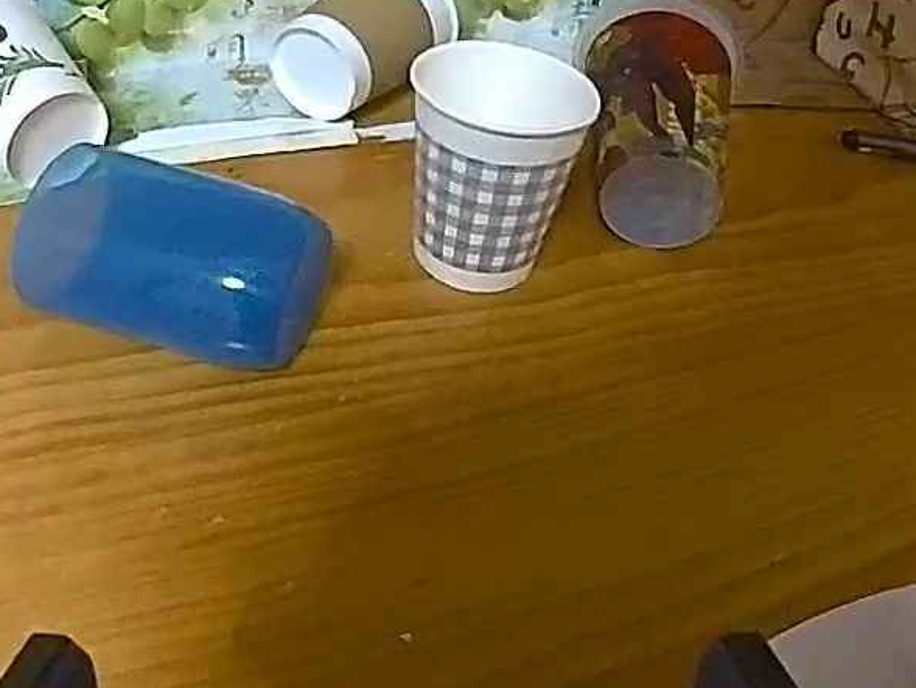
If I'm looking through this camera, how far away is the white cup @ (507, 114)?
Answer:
Estimated at 34.4 centimetres.
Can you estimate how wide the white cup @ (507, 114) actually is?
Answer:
5.8 centimetres, roughly.
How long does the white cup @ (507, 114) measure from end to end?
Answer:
Looks like 9.9 centimetres.
